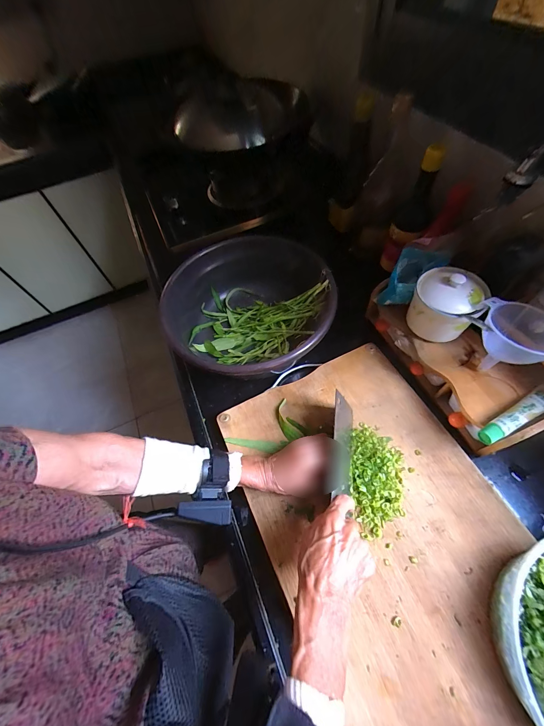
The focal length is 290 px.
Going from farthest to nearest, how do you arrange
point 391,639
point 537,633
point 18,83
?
point 18,83
point 391,639
point 537,633

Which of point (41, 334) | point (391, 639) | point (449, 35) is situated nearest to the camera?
point (391, 639)

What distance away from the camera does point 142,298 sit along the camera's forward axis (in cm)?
153.5

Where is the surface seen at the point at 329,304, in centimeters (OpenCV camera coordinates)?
(10.0, -10.2, 49.9)

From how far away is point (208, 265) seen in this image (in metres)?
0.588

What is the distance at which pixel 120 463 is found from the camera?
0.336 metres

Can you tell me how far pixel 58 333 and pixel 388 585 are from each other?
6.378ft

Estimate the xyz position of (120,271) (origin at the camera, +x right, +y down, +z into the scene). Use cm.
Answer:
(-80.9, -48.6, 153.1)

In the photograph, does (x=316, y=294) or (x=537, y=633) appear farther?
(x=316, y=294)

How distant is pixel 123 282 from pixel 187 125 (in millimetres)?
1066

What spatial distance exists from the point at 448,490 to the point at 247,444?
1.003 ft

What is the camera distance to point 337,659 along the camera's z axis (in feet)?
0.803

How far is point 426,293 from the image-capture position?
1.398 feet

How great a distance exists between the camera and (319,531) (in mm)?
312

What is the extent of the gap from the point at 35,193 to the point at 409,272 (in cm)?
146.9

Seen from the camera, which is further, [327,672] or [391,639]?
[391,639]

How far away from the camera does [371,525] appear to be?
0.400 m

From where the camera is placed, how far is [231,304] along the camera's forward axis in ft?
2.134

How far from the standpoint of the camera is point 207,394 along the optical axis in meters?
0.531

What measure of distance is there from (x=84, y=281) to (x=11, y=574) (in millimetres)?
1707

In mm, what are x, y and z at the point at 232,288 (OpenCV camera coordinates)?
(-88, -164, 636)

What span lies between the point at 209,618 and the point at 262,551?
0.152 metres
